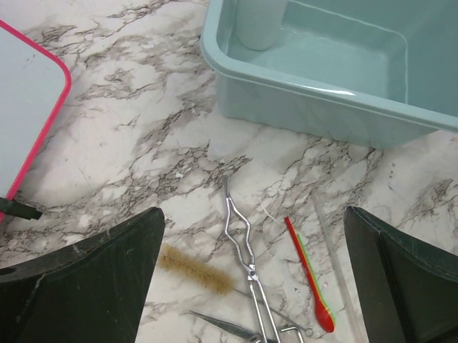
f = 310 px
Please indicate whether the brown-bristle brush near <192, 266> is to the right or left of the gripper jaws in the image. Left.
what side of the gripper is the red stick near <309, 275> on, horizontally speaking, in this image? Right.
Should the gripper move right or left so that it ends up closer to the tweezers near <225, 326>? Left.
